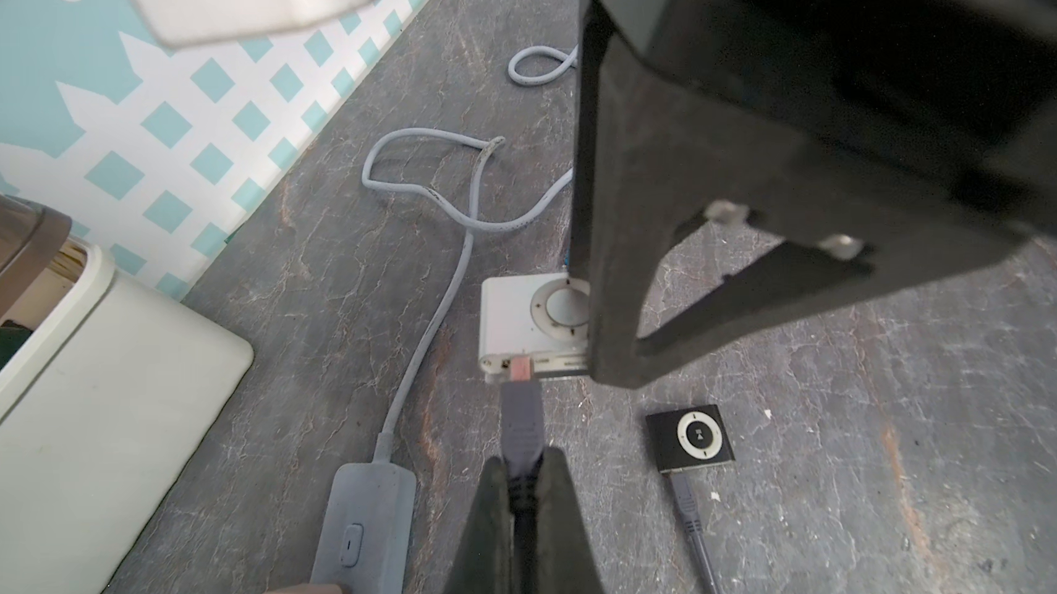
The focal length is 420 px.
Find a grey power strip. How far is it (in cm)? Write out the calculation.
Location: (360, 561)
Opposite edges: (320, 538), (407, 551)
Apparent size = √((407 − 320)² + (551 − 538)²) = 88 px
True size ≈ 4.9 cm
Depth = focal length × true size / apparent size = 420 × 4.9 / 88 = 23.4 cm
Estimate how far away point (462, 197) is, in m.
0.378
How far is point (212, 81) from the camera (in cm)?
41.9
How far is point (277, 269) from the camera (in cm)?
38.6
